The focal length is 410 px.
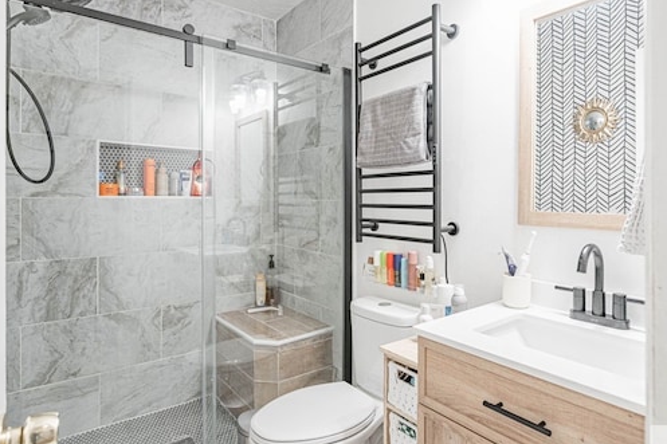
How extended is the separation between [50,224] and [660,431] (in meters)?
2.27

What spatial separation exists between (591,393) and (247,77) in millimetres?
1734

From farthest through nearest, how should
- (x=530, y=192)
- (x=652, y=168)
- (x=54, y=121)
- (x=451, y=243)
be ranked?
(x=54, y=121)
(x=451, y=243)
(x=530, y=192)
(x=652, y=168)

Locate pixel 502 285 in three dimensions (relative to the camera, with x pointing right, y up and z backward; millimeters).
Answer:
(584, -215, -1384)

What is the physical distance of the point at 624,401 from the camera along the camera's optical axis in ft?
2.43

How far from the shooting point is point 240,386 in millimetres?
1922

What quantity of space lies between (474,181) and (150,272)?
1635mm

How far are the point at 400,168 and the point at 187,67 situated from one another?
1078mm

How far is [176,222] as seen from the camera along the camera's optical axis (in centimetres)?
219

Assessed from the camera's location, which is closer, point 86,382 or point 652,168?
point 652,168

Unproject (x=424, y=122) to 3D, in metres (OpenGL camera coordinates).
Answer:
(0.36, 0.39, -1.54)

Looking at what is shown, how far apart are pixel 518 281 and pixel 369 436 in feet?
2.60

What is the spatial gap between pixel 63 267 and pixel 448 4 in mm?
2073

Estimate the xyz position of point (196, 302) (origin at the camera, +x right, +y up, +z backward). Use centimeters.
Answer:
(-71, -41, -221)

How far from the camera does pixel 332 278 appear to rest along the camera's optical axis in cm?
213

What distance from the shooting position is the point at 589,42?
3.75 feet

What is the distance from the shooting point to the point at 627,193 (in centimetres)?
108

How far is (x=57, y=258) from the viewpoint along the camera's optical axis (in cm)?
199

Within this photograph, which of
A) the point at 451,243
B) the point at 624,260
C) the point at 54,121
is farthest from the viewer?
the point at 54,121

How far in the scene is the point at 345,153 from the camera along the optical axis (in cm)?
212

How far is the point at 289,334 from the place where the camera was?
78.8 inches

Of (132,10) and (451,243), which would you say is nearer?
(451,243)

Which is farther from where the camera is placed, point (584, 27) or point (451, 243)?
point (451, 243)
